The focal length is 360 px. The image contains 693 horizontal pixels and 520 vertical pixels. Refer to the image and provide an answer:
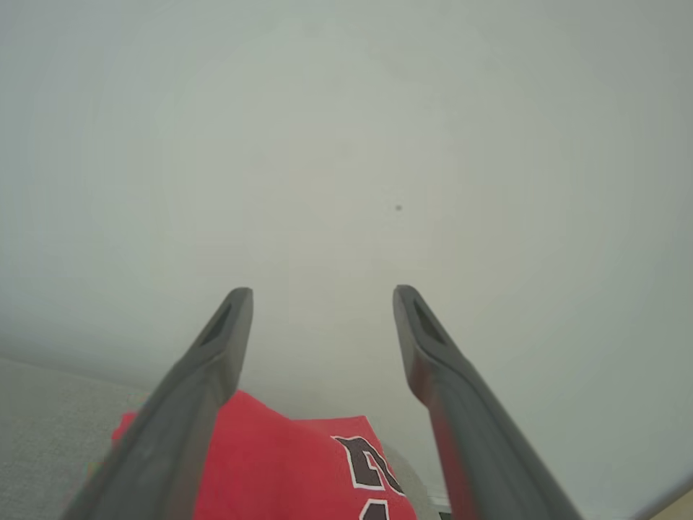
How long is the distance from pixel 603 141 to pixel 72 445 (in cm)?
58.8

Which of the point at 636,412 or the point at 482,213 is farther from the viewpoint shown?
the point at 636,412

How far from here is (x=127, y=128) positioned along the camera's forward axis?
321mm

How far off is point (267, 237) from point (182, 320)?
0.517ft

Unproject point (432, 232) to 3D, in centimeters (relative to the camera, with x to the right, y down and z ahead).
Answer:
(10.6, -3.4, 43.9)

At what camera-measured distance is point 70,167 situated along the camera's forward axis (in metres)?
0.33

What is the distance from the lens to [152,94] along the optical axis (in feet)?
1.02

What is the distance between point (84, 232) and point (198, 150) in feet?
0.51

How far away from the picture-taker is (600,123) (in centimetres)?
40.4

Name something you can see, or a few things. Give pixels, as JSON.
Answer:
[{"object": "garment", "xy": [284, 461]}]

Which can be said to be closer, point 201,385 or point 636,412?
point 201,385

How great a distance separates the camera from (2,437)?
0.22 m

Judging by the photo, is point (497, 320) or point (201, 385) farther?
point (497, 320)

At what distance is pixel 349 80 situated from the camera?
339mm

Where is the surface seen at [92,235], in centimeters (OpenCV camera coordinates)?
(-27.1, -2.6, 36.5)

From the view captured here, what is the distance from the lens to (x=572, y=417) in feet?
1.92

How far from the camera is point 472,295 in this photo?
1.602 ft

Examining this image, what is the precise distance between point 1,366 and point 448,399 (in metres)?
0.36
